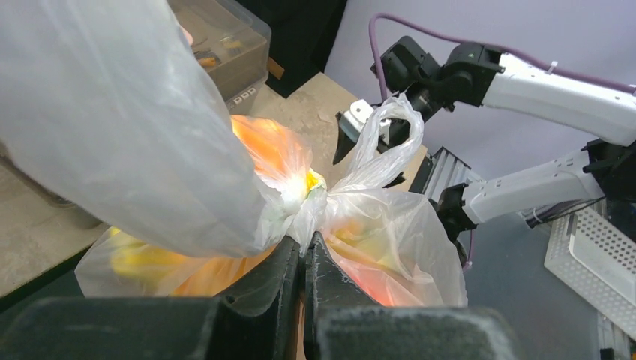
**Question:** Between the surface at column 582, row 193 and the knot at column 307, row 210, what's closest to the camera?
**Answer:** knot at column 307, row 210

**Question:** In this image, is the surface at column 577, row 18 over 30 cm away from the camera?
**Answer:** Yes.

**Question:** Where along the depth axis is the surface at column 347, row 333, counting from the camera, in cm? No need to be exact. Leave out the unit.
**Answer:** 3

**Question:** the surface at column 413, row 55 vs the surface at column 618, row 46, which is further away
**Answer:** surface at column 618, row 46

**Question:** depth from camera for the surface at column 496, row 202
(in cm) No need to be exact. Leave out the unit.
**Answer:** 54

